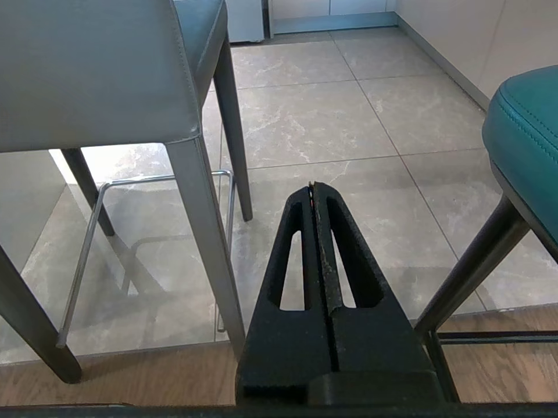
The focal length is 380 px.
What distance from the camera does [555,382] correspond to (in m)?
0.700

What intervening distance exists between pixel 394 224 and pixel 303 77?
37.80 inches

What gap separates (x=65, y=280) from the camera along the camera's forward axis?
0.930 metres

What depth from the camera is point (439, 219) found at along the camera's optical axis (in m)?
1.023

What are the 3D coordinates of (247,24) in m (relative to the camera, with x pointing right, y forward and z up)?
(-0.167, 1.960, 0.968)

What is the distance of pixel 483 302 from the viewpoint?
830 mm

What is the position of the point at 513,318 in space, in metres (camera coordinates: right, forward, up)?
(0.510, 0.801, -0.238)

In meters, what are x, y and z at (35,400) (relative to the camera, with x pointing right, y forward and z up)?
(-0.479, 0.730, -0.376)

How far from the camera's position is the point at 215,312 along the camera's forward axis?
848 mm

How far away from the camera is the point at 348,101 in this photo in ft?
5.000

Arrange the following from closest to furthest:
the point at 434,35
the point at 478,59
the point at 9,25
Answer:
1. the point at 9,25
2. the point at 478,59
3. the point at 434,35

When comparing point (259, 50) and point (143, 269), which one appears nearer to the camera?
point (143, 269)

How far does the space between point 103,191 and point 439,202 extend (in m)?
0.911

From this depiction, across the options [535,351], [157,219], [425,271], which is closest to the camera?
[535,351]

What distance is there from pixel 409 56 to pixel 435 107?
49.5 centimetres

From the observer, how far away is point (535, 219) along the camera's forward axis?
0.284 metres

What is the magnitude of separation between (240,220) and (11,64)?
751 millimetres

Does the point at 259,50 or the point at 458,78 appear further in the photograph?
the point at 259,50

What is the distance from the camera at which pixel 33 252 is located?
3.278 feet

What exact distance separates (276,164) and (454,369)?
0.774 metres

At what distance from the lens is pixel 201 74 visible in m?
0.453

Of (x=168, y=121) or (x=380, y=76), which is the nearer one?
(x=168, y=121)

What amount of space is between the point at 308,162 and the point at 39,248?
82.3 cm
